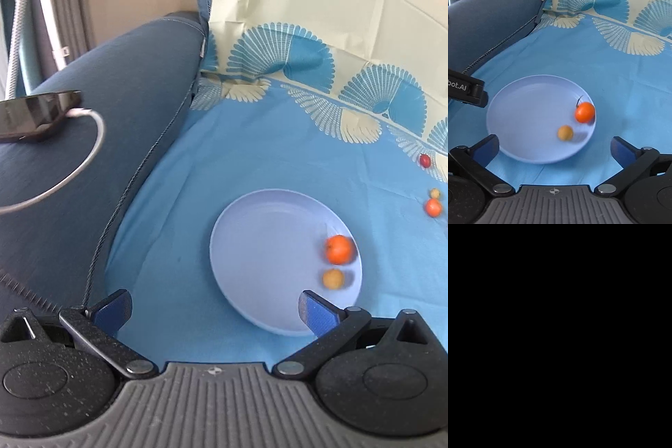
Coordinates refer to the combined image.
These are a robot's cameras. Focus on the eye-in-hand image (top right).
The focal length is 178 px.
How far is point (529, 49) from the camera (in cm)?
48.1
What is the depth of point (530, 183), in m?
0.25
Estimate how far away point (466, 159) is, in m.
0.07
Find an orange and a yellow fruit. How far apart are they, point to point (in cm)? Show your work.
Orange: pixel (585, 112), depth ≈ 29.9 cm
Yellow fruit: pixel (565, 132), depth ≈ 28.2 cm
Difference in the image plane ≈ 4.6 cm
Depth difference = 29.9 − 28.2 = 1.7 cm
Total distance = √(difference in the image plane² + depth difference²) = √(4.6² + 1.7²) = 4.9 cm
